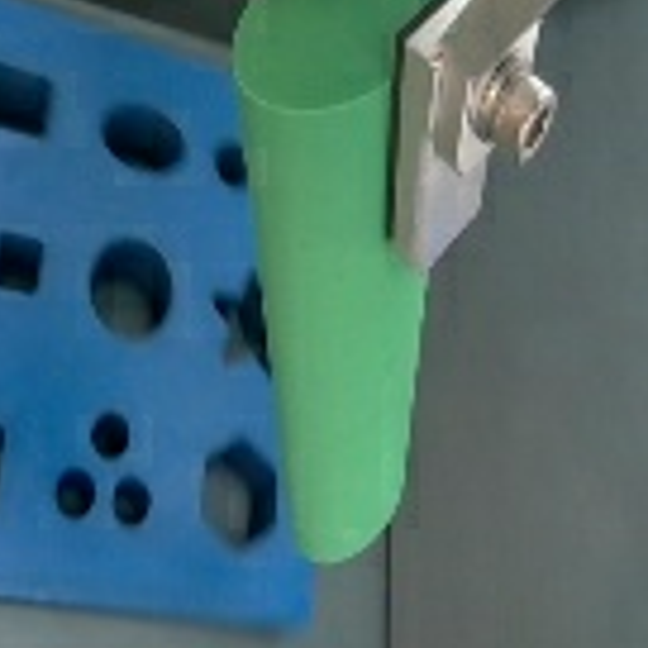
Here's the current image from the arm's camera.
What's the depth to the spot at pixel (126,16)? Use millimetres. Looks like 474 mm.
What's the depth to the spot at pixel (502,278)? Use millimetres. Looks like 461 mm.
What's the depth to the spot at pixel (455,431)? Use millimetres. Looks like 452 mm.
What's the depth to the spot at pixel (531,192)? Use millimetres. Looks like 464 mm.
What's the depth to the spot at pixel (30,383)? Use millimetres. Looks like 357 mm.
